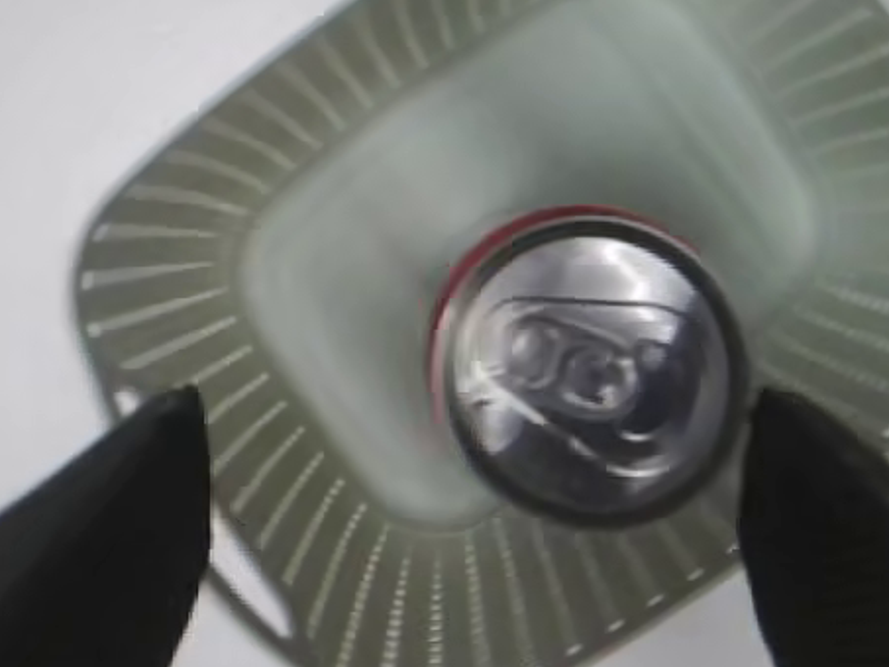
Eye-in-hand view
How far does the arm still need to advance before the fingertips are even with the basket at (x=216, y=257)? 16.5cm
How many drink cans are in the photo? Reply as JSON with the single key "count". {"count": 1}
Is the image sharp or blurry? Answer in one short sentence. The image is rather blurry, with soft edges and little fine detail.
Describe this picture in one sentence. A drink can with a shiny silver top stands in a greyish-green slatted basket on a white surface, with dark gripper fingers at the left and right edges.
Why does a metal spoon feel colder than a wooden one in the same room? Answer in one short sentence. Metal conducts heat away from your hand faster than wood does.
